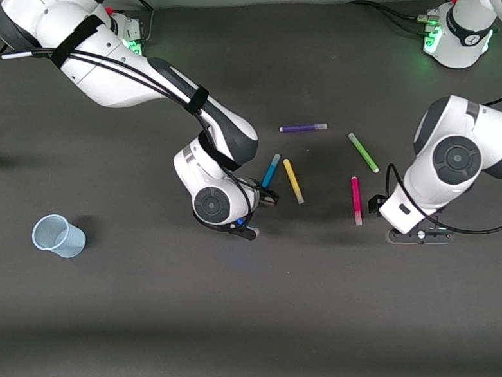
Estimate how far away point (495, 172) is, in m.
0.661
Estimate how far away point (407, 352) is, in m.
0.966
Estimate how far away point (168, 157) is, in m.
1.168
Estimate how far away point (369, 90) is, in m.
1.214
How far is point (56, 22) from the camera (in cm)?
64.1
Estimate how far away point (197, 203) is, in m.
0.764
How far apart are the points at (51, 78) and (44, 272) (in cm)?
59.9
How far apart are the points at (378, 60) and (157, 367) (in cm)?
102.6
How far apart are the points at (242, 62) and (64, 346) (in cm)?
89.7
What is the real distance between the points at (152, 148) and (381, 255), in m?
0.684
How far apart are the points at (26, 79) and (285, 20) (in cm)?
81.3
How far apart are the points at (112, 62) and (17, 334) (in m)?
0.739
